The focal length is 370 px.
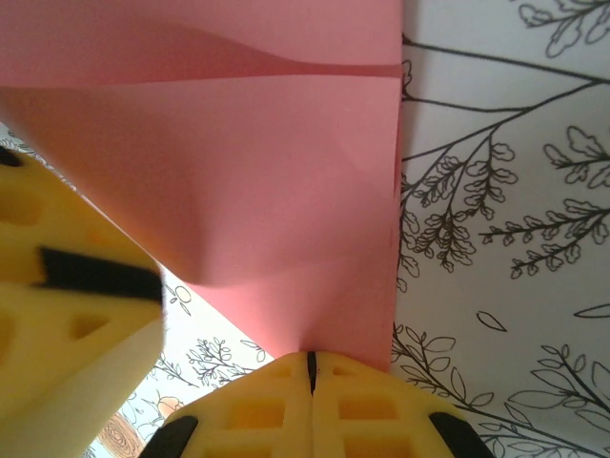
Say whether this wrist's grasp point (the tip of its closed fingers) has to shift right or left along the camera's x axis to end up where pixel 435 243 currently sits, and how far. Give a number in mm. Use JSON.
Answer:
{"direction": "right", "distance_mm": 22}

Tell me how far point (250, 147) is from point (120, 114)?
1.60 inches

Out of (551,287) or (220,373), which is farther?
(220,373)

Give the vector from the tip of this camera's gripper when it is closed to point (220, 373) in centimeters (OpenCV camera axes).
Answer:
(-2.8, 0.9, 2.1)

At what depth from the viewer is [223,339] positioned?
0.353ft

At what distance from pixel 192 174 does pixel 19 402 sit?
2.23 inches

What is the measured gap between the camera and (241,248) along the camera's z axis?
0.088 m

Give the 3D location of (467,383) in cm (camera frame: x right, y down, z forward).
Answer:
(3.3, 3.2, 7.6)

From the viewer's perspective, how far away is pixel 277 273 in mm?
85

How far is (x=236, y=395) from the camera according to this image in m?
0.071

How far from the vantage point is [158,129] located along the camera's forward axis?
0.294 feet

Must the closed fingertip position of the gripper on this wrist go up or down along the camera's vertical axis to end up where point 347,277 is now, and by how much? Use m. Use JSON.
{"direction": "up", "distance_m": 0.025}

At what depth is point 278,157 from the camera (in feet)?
0.244

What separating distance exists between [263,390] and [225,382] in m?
0.049

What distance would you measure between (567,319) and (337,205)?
4.4cm

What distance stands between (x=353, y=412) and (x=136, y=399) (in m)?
0.112

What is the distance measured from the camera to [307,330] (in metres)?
0.089

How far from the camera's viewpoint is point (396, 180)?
67 millimetres

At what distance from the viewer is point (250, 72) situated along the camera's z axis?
70mm

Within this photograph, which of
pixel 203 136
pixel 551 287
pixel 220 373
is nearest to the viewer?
pixel 551 287

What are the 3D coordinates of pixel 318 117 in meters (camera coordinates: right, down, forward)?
(0.002, -0.020, 0.068)

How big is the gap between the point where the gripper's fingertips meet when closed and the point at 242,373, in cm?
2.7

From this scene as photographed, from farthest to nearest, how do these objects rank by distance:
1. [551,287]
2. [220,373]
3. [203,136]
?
[220,373] > [203,136] > [551,287]

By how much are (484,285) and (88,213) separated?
77 mm

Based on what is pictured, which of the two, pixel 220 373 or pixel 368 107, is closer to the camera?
pixel 368 107

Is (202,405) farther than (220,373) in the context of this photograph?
No

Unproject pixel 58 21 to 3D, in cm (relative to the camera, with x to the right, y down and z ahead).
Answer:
(-5.9, -4.9, 8.6)
